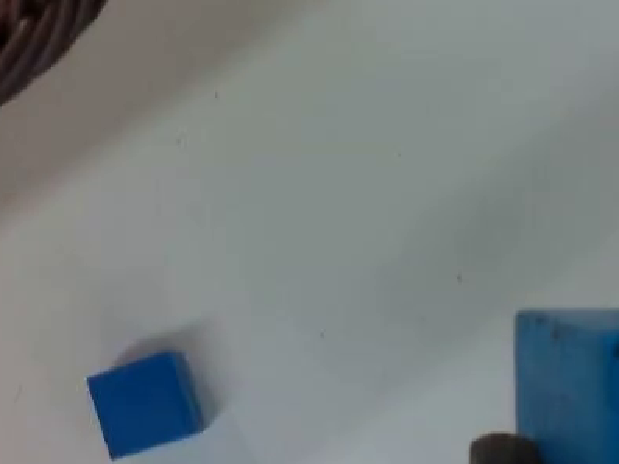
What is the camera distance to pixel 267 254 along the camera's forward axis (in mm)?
347

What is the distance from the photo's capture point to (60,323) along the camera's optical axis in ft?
1.137

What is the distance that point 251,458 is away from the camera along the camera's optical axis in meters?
0.337

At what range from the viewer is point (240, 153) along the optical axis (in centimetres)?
35.3

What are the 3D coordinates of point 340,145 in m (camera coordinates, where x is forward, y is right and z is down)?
(0.352, 0.012, -0.032)

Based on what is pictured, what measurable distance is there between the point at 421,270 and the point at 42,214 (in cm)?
13.8

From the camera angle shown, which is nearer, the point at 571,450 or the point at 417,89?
the point at 571,450

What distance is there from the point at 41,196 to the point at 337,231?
0.353 ft

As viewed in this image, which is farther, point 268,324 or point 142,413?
point 268,324

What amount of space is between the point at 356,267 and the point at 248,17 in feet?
0.336

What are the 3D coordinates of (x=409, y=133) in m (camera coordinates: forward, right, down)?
(0.352, 0.037, -0.037)

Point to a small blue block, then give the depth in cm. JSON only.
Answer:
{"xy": [145, 405], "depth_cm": 31.5}

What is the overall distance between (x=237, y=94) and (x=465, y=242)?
101 millimetres

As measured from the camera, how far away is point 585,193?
1.135ft

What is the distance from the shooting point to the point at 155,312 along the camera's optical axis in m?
0.346

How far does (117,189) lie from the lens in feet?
1.157

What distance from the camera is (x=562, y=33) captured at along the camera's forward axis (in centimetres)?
35.5

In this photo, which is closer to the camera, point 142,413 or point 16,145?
point 142,413
